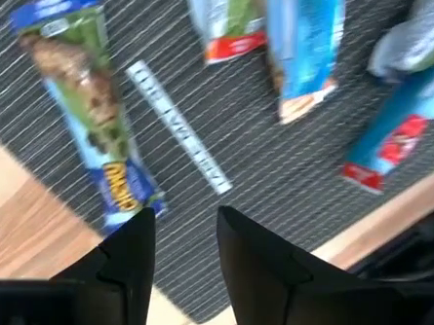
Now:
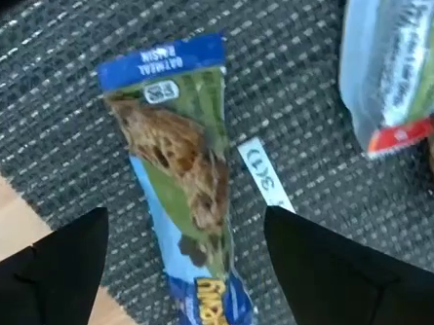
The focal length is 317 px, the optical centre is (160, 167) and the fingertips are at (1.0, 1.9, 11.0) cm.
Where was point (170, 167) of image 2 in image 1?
[69, 81]
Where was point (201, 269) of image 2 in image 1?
[105, 156]
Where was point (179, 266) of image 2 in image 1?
[91, 156]
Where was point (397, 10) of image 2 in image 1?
out of view
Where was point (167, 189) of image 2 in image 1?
[71, 98]
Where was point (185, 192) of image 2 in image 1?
[83, 98]
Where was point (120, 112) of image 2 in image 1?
[30, 43]
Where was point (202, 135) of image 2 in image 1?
[88, 55]
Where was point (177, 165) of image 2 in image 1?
[74, 78]
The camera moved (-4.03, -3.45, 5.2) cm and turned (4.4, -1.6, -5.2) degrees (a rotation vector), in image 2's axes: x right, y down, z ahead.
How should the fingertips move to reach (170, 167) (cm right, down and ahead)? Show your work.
Same point in image 1: (69, 81)
Lens distortion: small
Without the rotation = (69, 81) rotated by (-4.4, 1.6, 5.2) degrees = (87, 100)
Disparity in x = 87 - 170 = -83 px
Pixels from centre = 87 - 160 = -73 px
Depth = (focal length * move right - pixels from centre * move ahead) / disparity = (317 * (-4.03) - (-73) * 5.2) / (-83) = (-1277.51 - (-379.6)) / (-83) = -897.91 / (-83) = 10.8 cm
Right of the camera = (x - centre x) * depth / focal length = (170 - 160) * 10.8 / 317 = 0.3 cm
Down from the camera = (y - centre y) * depth / focal length = (167 - 167) * 10.8 / 317 = 0.0 cm
From the fingertips = (right, down, depth) - fingertips = (0.3, 0.0, 10.8) - (1.0, 1.9, 11.0) = (-0.7, -1.9, -0.2) cm
Between the fingers? no
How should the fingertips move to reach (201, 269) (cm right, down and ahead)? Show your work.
Same point in image 1: (105, 156)
Lens distortion: small
Without the rotation = (105, 156) rotated by (-4.4, 1.6, 5.2) degrees = (114, 176)
Disparity in y = 176 - 269 = -93 px
Pixels from centre = 176 - 167 = 9 px
Depth = (focal length * move down - pixels from centre * move ahead) / disparity = (317 * (-3.45) - 9 * 5.2) / (-93) = (-1093.65 - 46.8) / (-93) = -1140.45 / (-93) = 12.3 cm
Right of the camera = (x - centre x) * depth / focal length = (201 - 160) * 12.3 / 317 = 1.6 cm
Down from the camera = (y - centre y) * depth / focal length = (269 - 167) * 12.3 / 317 = 4.0 cm
From the fingertips = (right, down, depth) - fingertips = (1.6, 4.0, 12.3) - (1.0, 1.9, 11.0) = (0.6, 2.1, 1.3) cm
Between the fingers? no
